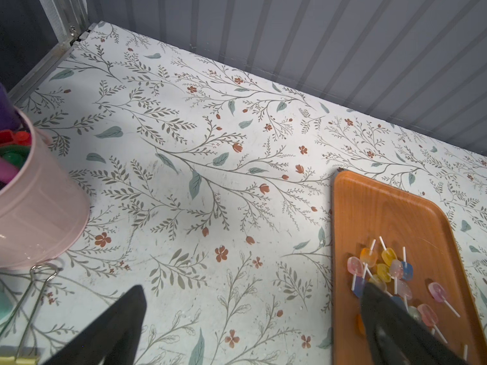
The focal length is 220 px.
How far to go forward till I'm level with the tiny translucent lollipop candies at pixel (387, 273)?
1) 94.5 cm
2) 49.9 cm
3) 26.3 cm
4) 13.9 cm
4) 13.9 cm

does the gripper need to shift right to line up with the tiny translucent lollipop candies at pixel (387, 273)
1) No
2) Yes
2) Yes

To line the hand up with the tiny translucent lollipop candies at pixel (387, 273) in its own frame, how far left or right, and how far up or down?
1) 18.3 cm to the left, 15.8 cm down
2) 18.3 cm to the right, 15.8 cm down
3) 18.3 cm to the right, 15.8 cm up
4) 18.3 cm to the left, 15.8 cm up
2) 18.3 cm to the right, 15.8 cm down

